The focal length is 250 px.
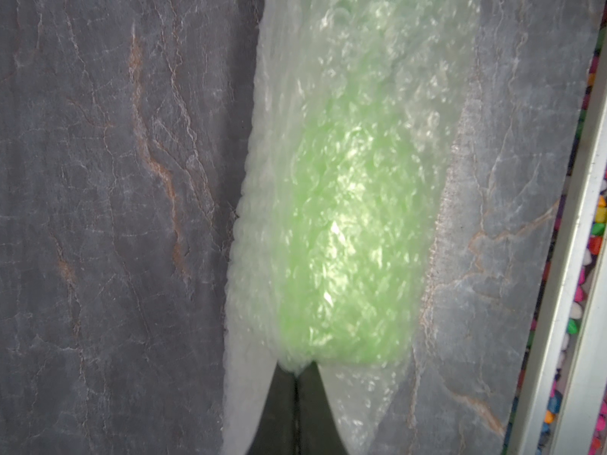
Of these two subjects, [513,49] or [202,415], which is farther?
[202,415]

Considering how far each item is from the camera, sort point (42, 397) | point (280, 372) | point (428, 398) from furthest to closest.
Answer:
point (42, 397) > point (428, 398) > point (280, 372)

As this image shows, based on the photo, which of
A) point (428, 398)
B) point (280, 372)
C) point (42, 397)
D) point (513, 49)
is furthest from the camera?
point (42, 397)

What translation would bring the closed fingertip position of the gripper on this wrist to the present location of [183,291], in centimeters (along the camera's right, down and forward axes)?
(-8.7, -0.4, 9.4)

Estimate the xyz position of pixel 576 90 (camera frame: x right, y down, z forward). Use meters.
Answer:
(0.162, -0.077, 0.159)

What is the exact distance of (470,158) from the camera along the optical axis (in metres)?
0.17

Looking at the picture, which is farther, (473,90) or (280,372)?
(473,90)

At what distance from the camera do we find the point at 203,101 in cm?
17.7

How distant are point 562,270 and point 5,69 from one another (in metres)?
0.43

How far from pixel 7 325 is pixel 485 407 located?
0.38m

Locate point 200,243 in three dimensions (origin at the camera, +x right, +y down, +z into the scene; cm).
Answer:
(-7.7, 1.1, 18.6)

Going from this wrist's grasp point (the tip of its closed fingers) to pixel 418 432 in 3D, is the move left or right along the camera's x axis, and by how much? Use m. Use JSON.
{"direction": "right", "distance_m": 0.084}

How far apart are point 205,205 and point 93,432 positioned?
207mm

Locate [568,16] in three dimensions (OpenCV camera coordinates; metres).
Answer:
(0.155, -0.117, 0.156)

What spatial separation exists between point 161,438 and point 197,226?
165 millimetres

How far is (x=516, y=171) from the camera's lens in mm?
165

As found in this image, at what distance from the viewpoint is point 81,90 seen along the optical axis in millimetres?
185

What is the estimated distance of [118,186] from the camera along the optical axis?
188mm

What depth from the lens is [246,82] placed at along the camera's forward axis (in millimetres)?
174

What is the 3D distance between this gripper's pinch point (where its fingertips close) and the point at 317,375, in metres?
0.02

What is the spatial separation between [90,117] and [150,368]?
188mm

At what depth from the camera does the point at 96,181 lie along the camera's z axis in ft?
0.62

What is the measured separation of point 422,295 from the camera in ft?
0.57

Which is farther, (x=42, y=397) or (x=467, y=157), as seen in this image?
(x=42, y=397)

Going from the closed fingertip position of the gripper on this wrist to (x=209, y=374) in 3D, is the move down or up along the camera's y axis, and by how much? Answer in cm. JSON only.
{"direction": "down", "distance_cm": 5.6}

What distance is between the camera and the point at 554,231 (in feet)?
0.56

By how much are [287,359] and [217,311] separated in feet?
0.40
